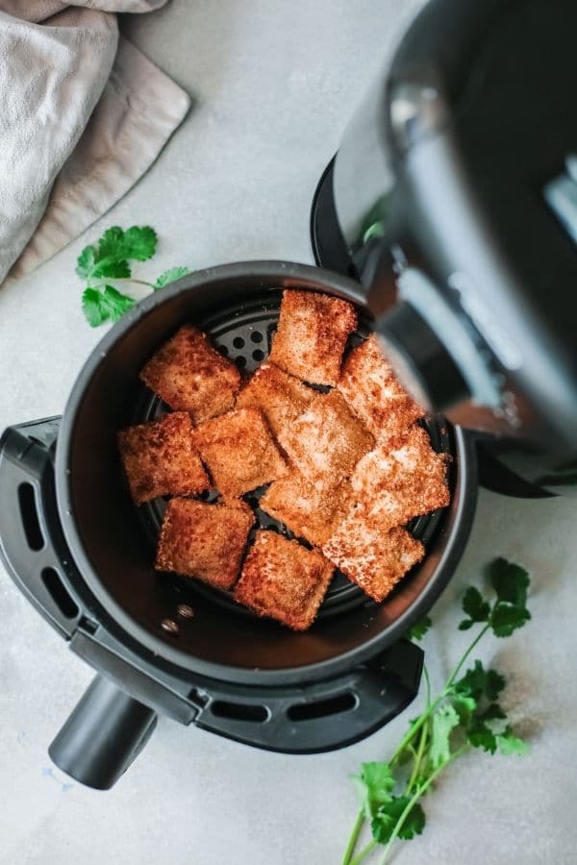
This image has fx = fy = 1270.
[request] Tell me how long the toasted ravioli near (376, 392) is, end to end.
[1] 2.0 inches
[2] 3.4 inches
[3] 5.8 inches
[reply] [1]
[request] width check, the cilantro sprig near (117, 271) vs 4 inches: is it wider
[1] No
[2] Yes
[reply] [1]
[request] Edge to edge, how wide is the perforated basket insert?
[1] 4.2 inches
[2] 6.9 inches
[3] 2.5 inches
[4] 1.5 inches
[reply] [2]
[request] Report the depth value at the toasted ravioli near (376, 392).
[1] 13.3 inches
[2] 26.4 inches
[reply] [2]
